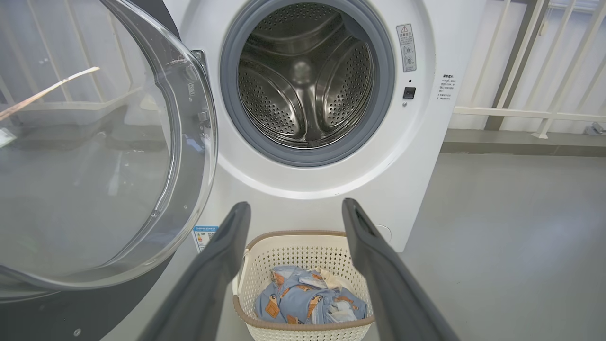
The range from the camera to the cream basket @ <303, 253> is 0.577 meters.
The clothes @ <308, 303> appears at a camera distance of 0.445 meters.
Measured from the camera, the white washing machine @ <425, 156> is 0.497 meters away.
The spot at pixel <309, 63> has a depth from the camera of 0.673 meters.
